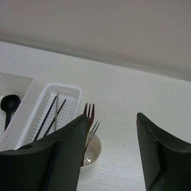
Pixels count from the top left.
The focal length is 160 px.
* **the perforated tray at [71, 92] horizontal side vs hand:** Left.
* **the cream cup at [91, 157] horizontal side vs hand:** Left.
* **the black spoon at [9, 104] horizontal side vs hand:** Left.
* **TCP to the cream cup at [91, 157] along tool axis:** 5.0 cm.
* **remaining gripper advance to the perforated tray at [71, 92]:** 22.2 cm.
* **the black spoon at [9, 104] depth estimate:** 39.7 cm.
